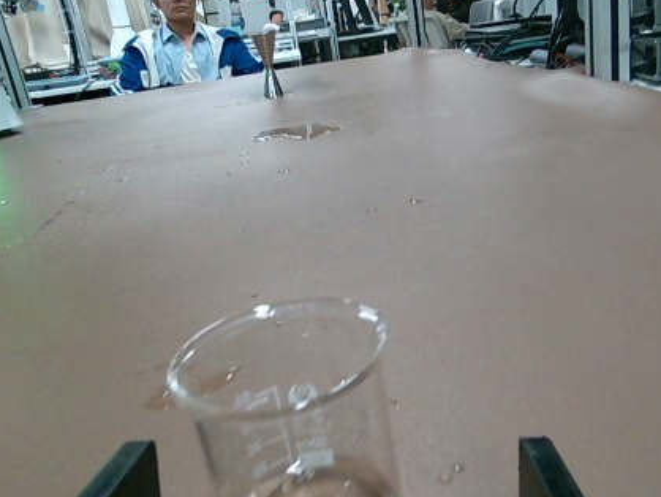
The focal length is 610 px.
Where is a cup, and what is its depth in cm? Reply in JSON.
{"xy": [277, 382], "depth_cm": 22.3}
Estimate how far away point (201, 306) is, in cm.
31.2
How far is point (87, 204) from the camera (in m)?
0.544
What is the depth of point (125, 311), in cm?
31.7
